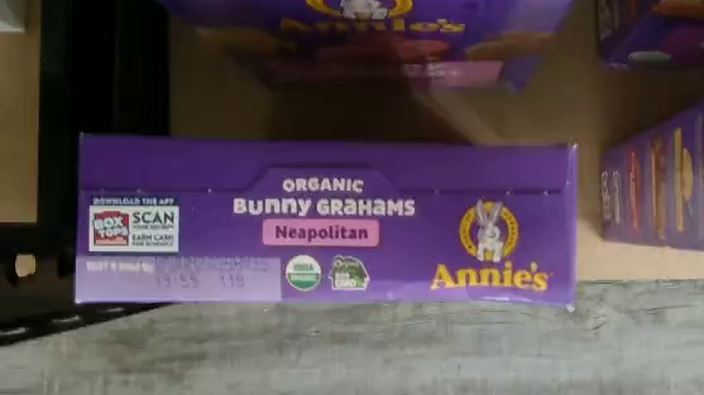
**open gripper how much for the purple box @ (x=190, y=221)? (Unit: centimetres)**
Roughly 4.2 cm.

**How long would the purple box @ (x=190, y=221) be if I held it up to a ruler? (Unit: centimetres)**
It measures roughly 13.5 cm.

